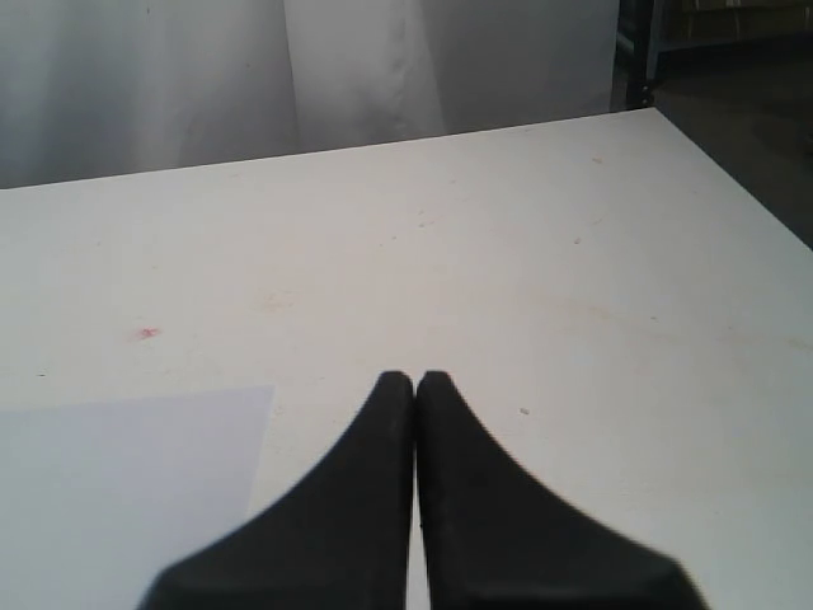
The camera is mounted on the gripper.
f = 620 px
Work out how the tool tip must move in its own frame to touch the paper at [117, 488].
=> It's 15.0cm to the left, 14.5cm down and 17.2cm forward.
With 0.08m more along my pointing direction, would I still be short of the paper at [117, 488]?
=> Yes
